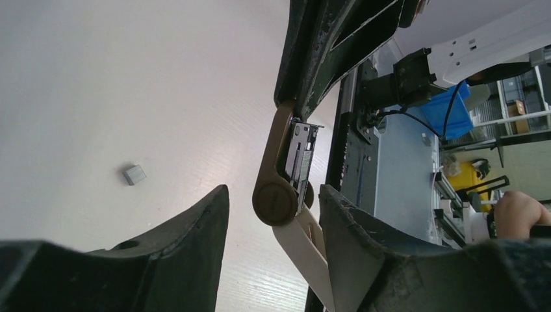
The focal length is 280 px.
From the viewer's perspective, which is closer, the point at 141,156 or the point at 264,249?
the point at 141,156

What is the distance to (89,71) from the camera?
0.219m

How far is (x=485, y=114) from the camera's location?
3578 mm

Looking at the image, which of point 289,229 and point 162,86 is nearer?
point 289,229

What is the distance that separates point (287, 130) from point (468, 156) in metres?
4.464

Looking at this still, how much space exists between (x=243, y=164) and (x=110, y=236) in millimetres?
151

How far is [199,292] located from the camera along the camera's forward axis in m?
0.087

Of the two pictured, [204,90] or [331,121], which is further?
[331,121]

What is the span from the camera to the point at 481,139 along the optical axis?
11.750ft

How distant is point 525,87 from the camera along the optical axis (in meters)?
3.264

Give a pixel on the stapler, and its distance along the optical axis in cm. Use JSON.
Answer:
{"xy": [281, 188], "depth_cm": 14.2}

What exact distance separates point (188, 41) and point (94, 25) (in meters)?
0.087

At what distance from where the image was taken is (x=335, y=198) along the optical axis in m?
0.117

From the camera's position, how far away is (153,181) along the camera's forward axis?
243 millimetres

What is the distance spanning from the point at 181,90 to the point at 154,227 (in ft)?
0.434

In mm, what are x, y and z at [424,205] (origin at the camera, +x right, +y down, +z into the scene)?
(405, 128, 769)

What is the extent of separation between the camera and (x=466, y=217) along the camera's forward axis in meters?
1.011

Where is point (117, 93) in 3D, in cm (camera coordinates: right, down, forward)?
(-13.3, -5.4, 23.2)
